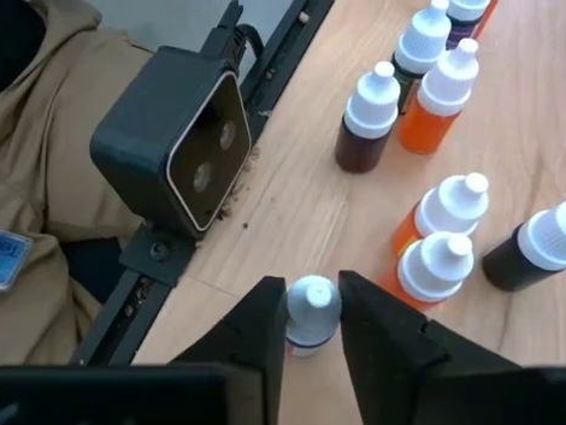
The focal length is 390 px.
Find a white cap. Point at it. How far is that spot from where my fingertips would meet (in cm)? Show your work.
Where the fingertips would meet: at (311, 285), depth: about 10.9 cm
White cap: at (372, 102), depth: about 12.5 cm
Forward = object depth - fingertip depth = 12.5 - 10.9 = 1.6 cm
Right of the fingertips: about 2.1 cm
Down from the fingertips: about -5.6 cm
Distance = sqrt(forward^2 + right^2 + down^2) = sqrt(1.6^2 + 2.1^2 + (-5.6)^2) = 6.2 cm
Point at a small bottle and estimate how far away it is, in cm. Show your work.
Position in the image: (552, 242)
Edges: (538, 213), (563, 268)
Size in the image = sqrt((563 - 538)^2 + (268 - 213)^2) = 60 px
Actual size: about 1.7 cm
Distance from the camera = focal length * actual size / size in the image = 390 * 1.7 / 60 = 11.1 cm
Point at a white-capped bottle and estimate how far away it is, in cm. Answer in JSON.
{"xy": [313, 293], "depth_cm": 10.0}
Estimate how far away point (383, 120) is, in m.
0.131
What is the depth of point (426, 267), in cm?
10.3
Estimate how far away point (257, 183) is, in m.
0.159
